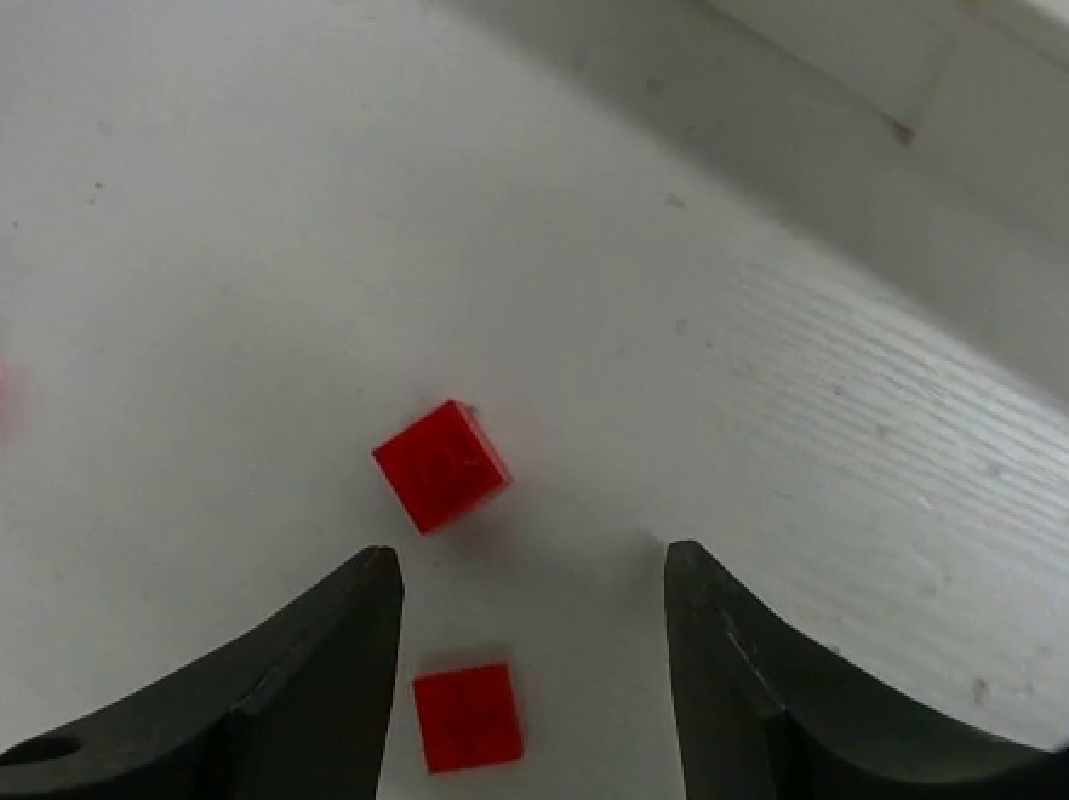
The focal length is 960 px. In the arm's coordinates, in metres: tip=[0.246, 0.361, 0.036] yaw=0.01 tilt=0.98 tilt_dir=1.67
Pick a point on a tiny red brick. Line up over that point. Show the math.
Tiny red brick: pixel (444, 469)
Spot straight below the gripper: (542, 562)
Gap right in the image ≈ -0.015 m
Gap up in the image ≈ 0.016 m
Image right, in the arm's axes = (cos(yaw), sin(yaw)) = (cos(0.01), sin(0.01)) = (1.000, 0.010)
Image up, in the arm's axes = (-sin(yaw), cos(yaw)) = (-0.010, 1.000)
Move = gap right * image right + gap up * image up = -0.015 * (1.000, 0.010) + 0.016 * (-0.010, 1.000) = (-0.015, 0.016) m
Goal = tip + move = (0.246, 0.361) + (-0.015, 0.016) = (0.231, 0.377) m
Length of the move = sqrt((-0.015)^2 + 0.016^2) = 0.022 m
Lined up before moving (within 0.02 m)? 0.022 >= 0.02, so no
